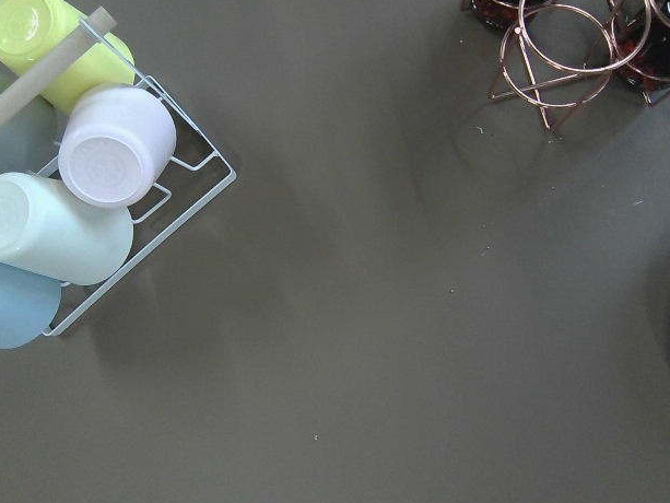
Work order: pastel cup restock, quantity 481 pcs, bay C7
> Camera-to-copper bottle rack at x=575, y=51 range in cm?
Around 45.6 cm.
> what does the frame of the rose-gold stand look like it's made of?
Metal wire, copper-coloured.
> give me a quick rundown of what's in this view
A plain dark grey surface fills most of the frame, with a few tiny specks on it. At the upper left, pastel cups lie in a white wire rack with a pale bar across it. At the upper right, a copper-coloured wire stand holds dark reddish glass items, partly cut off by the edge.
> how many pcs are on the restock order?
481 pcs
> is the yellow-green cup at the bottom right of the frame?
No, it's at the top left.
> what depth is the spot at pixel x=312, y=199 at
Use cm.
It's roughly 46.1 cm from the lens.
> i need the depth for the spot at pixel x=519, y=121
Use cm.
I'd estimate 45.3 cm.
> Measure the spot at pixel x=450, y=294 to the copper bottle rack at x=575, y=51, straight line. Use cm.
Close to 24.5 cm.
